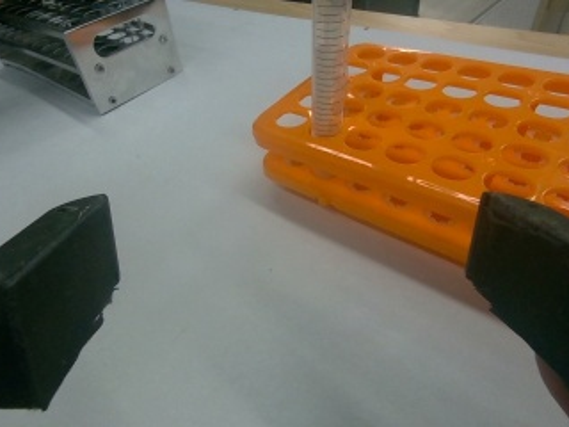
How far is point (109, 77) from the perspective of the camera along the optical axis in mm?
338

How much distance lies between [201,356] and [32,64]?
39.1 centimetres

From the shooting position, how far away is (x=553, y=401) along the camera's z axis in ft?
0.48

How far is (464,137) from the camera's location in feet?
0.63

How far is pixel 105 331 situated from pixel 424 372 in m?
0.15

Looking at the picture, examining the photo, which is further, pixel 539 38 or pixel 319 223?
pixel 539 38

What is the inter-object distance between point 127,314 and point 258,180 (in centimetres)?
11.7

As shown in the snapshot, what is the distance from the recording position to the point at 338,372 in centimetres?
16.3

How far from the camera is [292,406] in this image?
155 mm

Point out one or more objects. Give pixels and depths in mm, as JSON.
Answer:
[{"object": "graduated tube", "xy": [331, 66], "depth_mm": 177}]

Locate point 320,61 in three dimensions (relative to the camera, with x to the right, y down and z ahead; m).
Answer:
(0.016, -0.069, 0.176)

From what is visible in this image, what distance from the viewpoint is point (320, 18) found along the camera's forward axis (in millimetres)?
162

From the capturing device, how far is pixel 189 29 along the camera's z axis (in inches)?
19.09

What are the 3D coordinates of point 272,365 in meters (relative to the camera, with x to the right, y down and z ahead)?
(-0.005, 0.066, 0.168)

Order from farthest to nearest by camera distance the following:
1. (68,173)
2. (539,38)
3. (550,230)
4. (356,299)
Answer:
(539,38) > (68,173) > (356,299) > (550,230)

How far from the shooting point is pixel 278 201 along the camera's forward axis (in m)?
0.24

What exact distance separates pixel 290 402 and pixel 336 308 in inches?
1.89

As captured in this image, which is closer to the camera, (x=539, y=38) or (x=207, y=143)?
(x=207, y=143)
